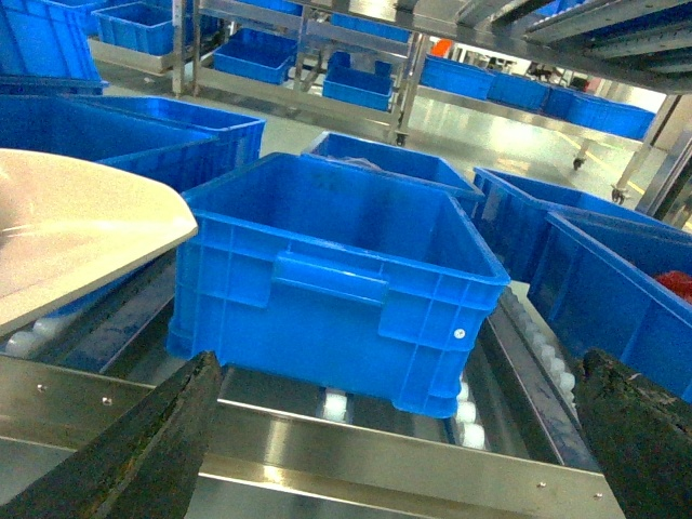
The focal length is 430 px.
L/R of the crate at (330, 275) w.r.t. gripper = left
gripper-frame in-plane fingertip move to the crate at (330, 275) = left 32 millimetres and down 121 millimetres
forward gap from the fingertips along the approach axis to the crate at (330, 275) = 239 millimetres
